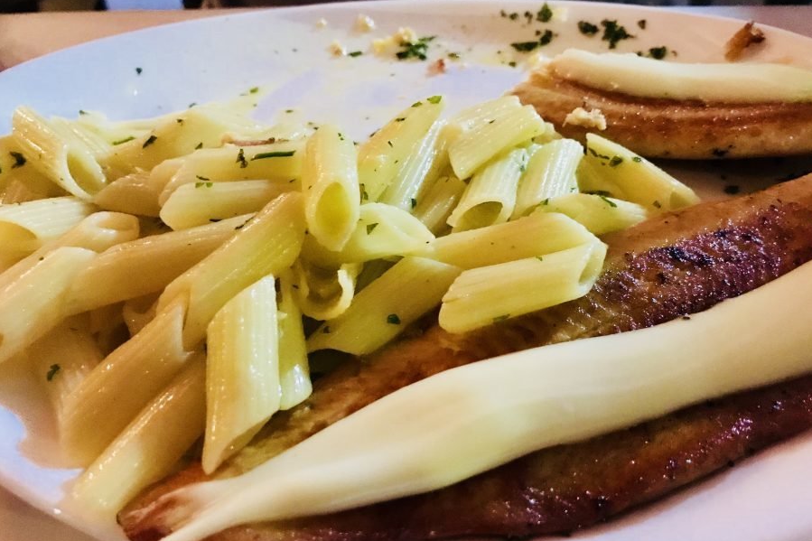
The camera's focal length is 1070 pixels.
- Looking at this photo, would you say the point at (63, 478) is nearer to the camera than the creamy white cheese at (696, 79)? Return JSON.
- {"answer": true}
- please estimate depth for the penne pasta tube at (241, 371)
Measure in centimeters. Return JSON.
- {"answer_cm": 24.8}
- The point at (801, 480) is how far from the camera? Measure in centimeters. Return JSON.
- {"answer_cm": 24.1}
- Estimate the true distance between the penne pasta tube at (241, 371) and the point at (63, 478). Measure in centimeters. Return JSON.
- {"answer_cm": 4.7}
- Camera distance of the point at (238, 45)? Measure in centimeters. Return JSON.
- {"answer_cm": 42.0}
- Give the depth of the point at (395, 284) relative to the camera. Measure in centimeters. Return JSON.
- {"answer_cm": 27.1}
